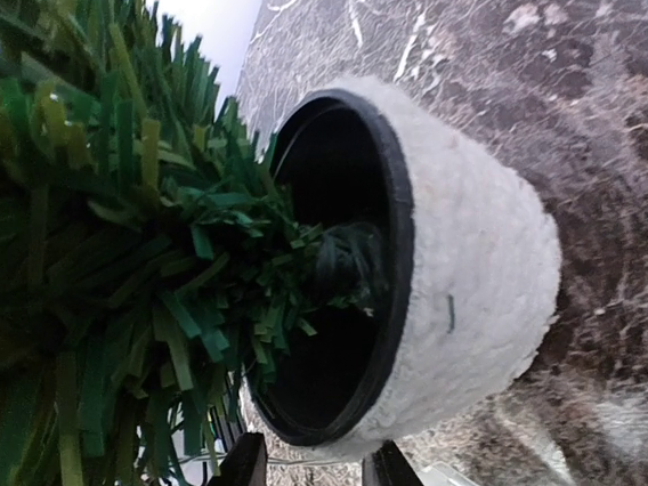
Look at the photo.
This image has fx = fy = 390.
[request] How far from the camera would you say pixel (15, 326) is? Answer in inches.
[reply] Approximately 2.0 in
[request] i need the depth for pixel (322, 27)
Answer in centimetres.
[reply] Approximately 28.2 cm
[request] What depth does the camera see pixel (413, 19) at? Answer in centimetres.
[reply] Approximately 17.7 cm
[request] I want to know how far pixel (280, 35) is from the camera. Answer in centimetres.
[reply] Approximately 38.2 cm
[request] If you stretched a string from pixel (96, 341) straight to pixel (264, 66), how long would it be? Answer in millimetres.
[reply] Approximately 423 mm
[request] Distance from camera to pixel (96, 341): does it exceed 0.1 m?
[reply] No
